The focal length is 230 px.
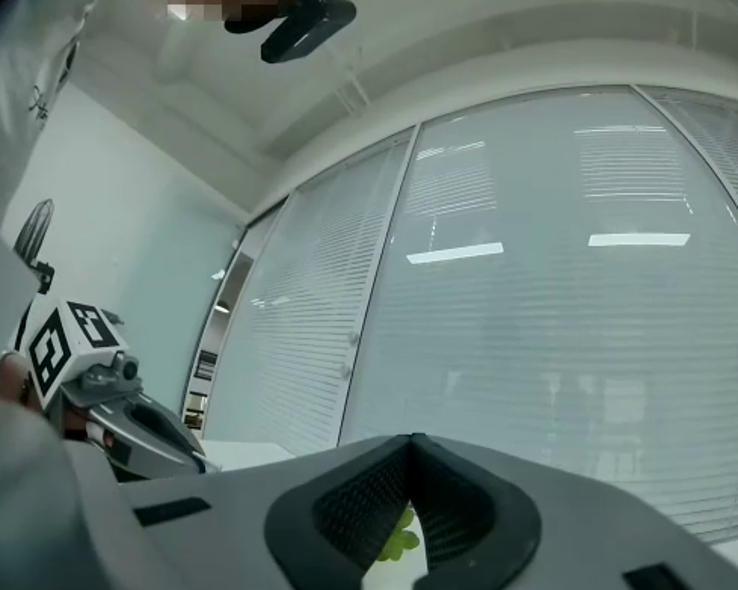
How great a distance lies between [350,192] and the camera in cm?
114.0

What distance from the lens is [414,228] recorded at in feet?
2.354

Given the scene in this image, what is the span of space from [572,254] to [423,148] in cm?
83.8

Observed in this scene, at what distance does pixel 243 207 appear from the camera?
240.5cm

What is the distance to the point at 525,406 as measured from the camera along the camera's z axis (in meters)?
0.322

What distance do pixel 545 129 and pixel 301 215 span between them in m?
1.327

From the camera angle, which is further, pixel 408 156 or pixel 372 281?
pixel 408 156

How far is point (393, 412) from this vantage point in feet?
1.593

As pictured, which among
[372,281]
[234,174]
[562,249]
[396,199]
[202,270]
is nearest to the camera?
[562,249]

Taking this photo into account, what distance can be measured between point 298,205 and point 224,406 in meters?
1.287

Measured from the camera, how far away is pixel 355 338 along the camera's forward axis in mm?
643

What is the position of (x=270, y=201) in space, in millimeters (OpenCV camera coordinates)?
(-911, -858, 2030)

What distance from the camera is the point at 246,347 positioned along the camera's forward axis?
3.535 ft

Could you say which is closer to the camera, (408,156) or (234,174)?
(408,156)

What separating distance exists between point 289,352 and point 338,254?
0.420 m

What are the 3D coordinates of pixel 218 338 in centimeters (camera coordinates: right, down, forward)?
(-141.5, 37.1, 197.2)

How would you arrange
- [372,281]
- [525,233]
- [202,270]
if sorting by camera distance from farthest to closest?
1. [202,270]
2. [372,281]
3. [525,233]

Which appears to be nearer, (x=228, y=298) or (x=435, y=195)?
(x=435, y=195)

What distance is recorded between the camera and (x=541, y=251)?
429mm

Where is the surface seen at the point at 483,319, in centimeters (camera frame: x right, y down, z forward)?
(24.9, 5.0, 45.2)

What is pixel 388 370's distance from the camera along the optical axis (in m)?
0.544

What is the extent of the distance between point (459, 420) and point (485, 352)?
151 mm

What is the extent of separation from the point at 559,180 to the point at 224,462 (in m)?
1.111
